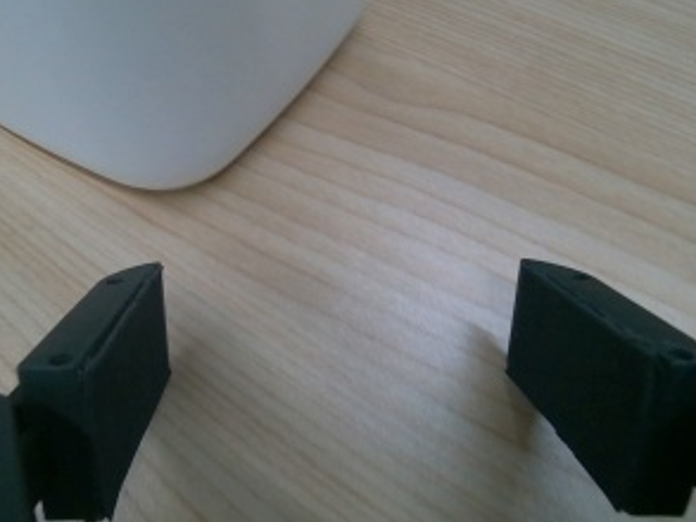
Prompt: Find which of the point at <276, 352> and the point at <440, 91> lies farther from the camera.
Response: The point at <440, 91>

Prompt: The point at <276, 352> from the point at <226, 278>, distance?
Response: 2.0 centimetres

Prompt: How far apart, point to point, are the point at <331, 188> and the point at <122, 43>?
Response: 5.8 centimetres

